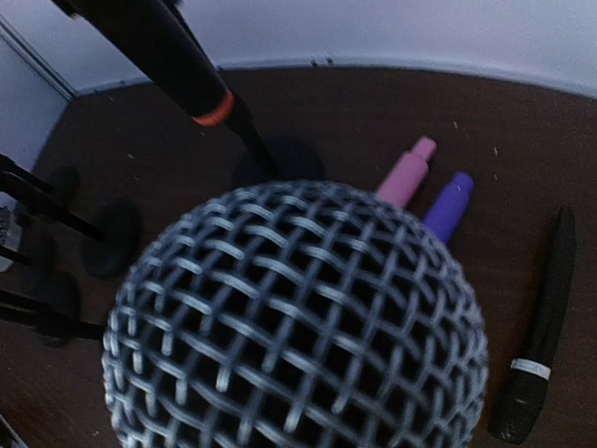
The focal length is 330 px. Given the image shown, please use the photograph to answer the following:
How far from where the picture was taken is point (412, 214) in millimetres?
326

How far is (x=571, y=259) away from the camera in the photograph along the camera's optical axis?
238 mm

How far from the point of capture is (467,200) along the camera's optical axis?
0.968 feet

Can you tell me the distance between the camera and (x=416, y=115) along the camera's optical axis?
1.222 feet

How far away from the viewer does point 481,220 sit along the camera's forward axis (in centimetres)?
30.5

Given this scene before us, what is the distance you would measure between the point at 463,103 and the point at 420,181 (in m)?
0.147

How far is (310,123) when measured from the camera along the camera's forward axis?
0.406 metres

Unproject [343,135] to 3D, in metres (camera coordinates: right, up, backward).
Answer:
(0.054, 0.107, -0.386)

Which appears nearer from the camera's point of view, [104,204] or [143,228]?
[143,228]

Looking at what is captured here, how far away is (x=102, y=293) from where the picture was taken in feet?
1.274

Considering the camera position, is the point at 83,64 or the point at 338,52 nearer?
the point at 338,52

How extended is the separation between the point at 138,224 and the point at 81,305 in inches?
5.89

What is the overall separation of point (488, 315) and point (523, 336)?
1.75 inches

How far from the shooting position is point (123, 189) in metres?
0.451

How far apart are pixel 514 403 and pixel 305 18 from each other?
518 millimetres

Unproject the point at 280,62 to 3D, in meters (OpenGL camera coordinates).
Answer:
(-0.029, 0.257, -0.481)

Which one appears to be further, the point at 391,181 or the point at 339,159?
the point at 339,159

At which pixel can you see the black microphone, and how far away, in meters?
[546, 313], 0.227 meters
